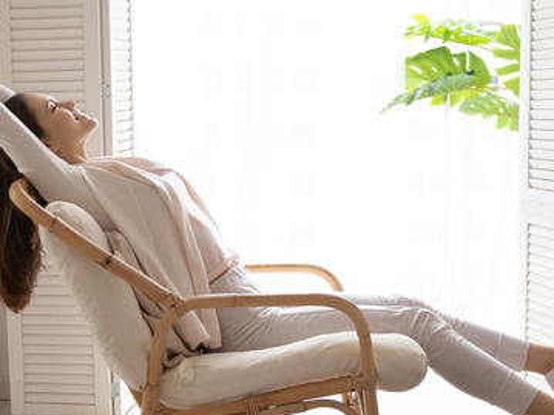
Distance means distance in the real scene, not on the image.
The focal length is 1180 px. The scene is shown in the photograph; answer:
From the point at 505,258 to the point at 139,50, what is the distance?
214 cm

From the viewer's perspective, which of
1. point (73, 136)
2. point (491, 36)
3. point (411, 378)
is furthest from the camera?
point (491, 36)

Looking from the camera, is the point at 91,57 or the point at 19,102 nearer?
the point at 19,102

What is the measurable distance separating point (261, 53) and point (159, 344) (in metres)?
3.07

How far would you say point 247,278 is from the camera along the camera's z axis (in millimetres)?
3497

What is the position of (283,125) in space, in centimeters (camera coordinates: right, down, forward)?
(3, -41, 590)

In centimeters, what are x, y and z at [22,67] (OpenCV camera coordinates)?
(-88, -49, 409)

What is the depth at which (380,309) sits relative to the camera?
130 inches

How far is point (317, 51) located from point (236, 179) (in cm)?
76

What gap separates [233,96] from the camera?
19.2 feet

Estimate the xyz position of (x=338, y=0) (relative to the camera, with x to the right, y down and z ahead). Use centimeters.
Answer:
(30, -102, 584)

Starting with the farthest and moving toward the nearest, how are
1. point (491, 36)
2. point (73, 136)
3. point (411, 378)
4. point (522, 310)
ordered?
point (491, 36)
point (522, 310)
point (73, 136)
point (411, 378)

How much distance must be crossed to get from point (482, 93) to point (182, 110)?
1.48 meters

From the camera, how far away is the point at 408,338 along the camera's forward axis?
305 centimetres

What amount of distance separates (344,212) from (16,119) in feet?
9.86

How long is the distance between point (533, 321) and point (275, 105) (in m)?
2.00

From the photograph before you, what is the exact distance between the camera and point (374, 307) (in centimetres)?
332

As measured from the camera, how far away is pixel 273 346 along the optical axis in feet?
11.0

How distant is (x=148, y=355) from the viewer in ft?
9.97

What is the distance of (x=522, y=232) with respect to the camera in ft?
14.5

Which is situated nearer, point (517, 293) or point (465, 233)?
point (517, 293)

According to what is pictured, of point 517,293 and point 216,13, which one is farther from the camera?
point 216,13

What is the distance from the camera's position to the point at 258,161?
5.89 metres
